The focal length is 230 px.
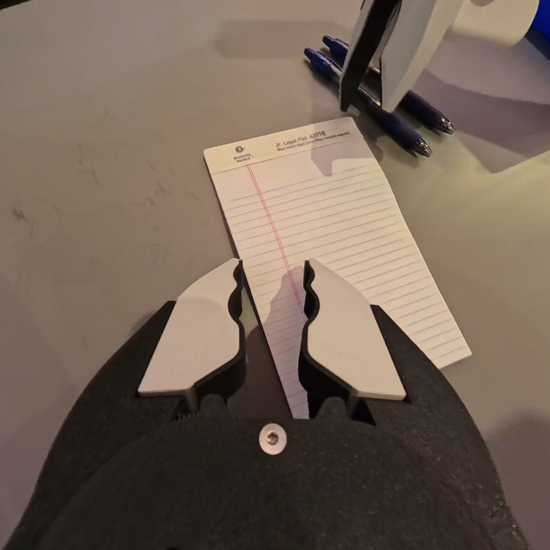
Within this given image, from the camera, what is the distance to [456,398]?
62 mm

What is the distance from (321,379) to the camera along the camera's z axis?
0.226 ft

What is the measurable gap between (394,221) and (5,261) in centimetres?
26.8

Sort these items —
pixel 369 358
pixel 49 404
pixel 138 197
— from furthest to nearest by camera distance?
pixel 138 197
pixel 49 404
pixel 369 358

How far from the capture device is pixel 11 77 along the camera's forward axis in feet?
0.581

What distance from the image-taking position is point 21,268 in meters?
0.148

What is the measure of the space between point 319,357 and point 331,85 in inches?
9.40

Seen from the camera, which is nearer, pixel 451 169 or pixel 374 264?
pixel 374 264

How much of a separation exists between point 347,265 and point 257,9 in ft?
0.842

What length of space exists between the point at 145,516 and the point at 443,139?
11.27 inches

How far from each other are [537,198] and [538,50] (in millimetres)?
183

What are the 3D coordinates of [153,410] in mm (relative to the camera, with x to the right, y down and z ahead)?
(-30, 33, 57)

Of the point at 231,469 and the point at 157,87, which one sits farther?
the point at 157,87

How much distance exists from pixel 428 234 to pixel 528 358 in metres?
0.110

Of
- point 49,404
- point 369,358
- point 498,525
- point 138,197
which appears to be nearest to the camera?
point 498,525

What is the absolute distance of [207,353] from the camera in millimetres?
72

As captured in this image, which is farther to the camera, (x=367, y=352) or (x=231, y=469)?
(x=367, y=352)

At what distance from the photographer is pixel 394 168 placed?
0.632 ft

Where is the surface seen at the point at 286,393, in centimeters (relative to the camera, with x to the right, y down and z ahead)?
(0.8, 7.4, 14.6)

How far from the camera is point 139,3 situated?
20.6cm

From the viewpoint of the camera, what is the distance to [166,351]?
72 millimetres

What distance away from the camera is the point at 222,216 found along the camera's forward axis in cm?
16.9

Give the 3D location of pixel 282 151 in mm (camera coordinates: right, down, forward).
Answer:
(6, -98, 186)
